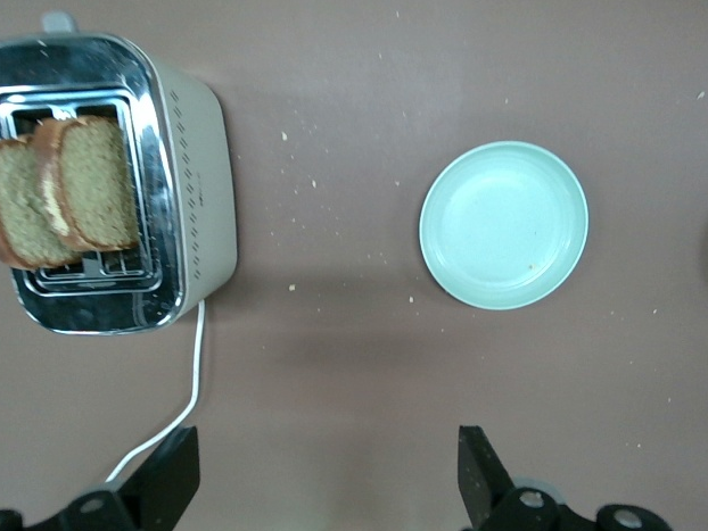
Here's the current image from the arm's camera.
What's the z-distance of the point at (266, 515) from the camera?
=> ~0.629 metres
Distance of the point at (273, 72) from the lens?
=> ~0.509 metres
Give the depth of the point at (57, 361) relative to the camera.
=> ~0.590 metres
